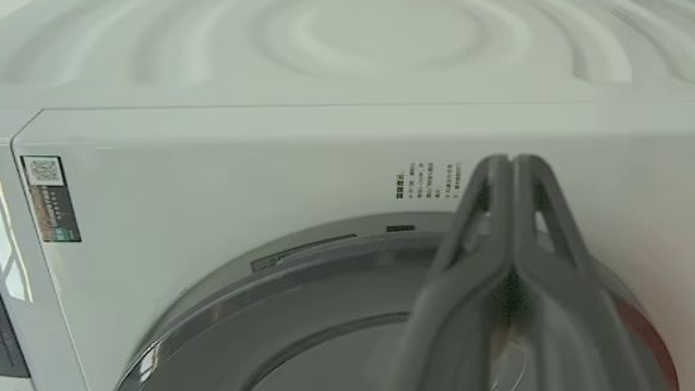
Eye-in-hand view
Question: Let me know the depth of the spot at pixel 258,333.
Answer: around 35.6 cm

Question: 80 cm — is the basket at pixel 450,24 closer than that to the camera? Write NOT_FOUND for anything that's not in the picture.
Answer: NOT_FOUND

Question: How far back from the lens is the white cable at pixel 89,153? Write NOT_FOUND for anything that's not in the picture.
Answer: NOT_FOUND

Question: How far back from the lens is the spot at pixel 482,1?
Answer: around 46.9 cm

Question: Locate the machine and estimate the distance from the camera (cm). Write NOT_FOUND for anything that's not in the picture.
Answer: 388,43, 40.7 cm

